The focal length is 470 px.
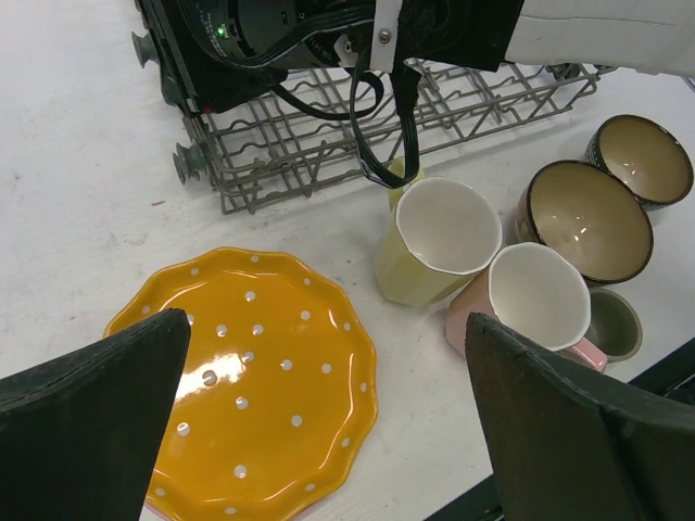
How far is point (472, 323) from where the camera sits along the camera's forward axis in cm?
14.1

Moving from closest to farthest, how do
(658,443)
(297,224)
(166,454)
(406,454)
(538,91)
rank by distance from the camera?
1. (658,443)
2. (166,454)
3. (406,454)
4. (297,224)
5. (538,91)

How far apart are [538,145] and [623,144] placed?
3.60 inches

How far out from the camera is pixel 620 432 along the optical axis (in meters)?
0.066

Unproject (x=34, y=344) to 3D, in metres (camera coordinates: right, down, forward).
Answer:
(-0.248, 0.067, 0.365)

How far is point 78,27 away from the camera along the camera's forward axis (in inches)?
19.34

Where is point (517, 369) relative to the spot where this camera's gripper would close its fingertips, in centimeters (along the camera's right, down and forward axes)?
(4.5, 0.5, -4.5)

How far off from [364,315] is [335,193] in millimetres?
128

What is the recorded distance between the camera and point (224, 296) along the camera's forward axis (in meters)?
0.357

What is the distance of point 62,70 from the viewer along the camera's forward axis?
0.467 m

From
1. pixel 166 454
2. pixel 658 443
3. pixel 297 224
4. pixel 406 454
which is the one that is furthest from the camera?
pixel 297 224

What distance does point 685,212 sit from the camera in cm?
55.7

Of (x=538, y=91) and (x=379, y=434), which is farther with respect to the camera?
(x=538, y=91)

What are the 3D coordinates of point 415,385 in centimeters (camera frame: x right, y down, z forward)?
(6.0, 11.0, 41.2)

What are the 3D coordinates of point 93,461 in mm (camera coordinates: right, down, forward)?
(-51, 41, 93)

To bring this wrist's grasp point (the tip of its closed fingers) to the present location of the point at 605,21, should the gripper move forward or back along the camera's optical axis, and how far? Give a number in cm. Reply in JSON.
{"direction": "forward", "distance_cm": 3.8}

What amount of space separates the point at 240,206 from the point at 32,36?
0.942ft

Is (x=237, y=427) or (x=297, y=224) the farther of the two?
(x=297, y=224)

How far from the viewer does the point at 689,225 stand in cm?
55.0

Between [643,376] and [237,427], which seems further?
[643,376]

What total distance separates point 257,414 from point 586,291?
257 millimetres

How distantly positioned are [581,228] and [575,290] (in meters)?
0.169

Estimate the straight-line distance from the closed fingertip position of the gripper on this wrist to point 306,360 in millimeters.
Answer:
215

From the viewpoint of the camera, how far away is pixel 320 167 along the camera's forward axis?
0.484m

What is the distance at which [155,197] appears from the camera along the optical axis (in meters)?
0.434

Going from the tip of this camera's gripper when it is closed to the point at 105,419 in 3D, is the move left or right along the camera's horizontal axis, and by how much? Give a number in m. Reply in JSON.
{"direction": "left", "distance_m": 0.044}

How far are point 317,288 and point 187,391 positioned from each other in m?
0.122
